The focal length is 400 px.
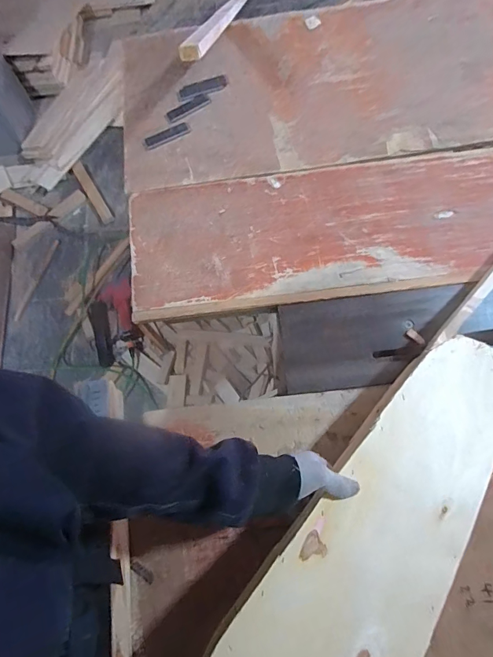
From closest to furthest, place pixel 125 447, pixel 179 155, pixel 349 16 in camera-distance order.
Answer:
pixel 125 447, pixel 179 155, pixel 349 16

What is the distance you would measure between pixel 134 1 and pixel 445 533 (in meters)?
2.86

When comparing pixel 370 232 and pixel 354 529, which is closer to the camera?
pixel 354 529

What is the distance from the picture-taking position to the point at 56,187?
6.366ft

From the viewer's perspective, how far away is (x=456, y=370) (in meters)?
0.56

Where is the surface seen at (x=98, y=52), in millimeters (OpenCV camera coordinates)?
(-737, -1346, 2238)

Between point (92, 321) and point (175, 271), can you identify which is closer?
point (175, 271)

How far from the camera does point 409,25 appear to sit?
35.26 inches

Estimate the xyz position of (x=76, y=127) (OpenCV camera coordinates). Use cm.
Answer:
(-77.2, -89.3, 199.9)

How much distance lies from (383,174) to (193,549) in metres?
0.71

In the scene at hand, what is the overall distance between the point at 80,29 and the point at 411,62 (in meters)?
2.18

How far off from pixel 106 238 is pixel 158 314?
1.23 metres

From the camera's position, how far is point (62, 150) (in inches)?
76.99

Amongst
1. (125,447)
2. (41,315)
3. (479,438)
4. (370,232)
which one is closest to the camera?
(125,447)

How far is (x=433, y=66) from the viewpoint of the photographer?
846 mm

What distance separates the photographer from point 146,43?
999 mm

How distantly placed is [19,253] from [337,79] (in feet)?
5.19

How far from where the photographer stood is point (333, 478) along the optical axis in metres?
0.46

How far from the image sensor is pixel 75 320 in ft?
5.53

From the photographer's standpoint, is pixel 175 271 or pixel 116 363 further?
pixel 116 363

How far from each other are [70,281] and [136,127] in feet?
3.54

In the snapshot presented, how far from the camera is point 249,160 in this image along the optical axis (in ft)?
2.60

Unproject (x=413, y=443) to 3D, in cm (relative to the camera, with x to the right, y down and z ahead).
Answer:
(22.2, 15.5, 51.2)
